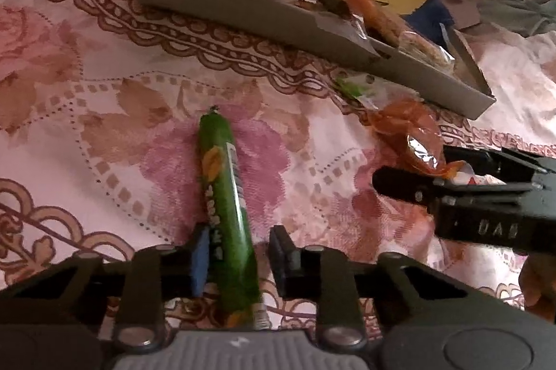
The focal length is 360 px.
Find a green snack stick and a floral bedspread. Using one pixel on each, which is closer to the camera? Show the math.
Green snack stick: at (232, 255), depth ≈ 13.7 cm
Floral bedspread: at (28, 109), depth ≈ 15.8 cm
Depths: 13.7 < 15.8
Answer: green snack stick
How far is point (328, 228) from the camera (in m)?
0.194
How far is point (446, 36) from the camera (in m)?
0.376
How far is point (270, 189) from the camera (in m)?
0.189
